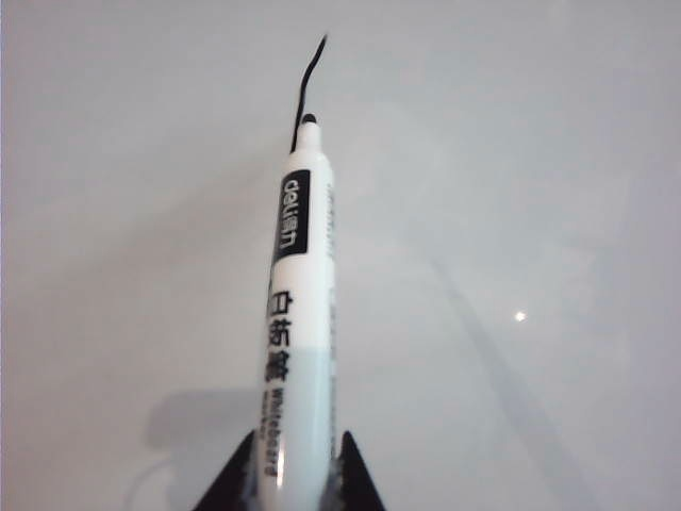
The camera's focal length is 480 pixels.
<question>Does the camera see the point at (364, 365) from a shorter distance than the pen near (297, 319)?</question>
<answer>No.</answer>
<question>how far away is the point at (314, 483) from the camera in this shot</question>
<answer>Approximately 8.3cm.</answer>
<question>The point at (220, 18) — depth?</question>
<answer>Approximately 18.0cm.</answer>
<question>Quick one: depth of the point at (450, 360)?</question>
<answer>Approximately 20.5cm.</answer>
